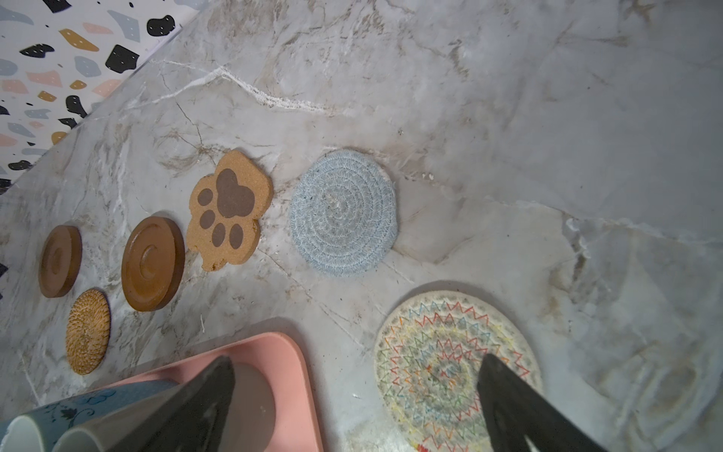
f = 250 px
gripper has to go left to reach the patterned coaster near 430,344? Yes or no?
no
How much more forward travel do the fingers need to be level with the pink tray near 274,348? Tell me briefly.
9.5 cm more.
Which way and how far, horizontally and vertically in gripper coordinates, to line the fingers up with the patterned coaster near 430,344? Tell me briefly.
Shift 5.2 cm right and 6.4 cm down.
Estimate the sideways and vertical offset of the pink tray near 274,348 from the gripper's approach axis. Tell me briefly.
Go 7.5 cm left and 10.8 cm down.
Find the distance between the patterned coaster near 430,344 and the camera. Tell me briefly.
It's about 18.0 cm away.
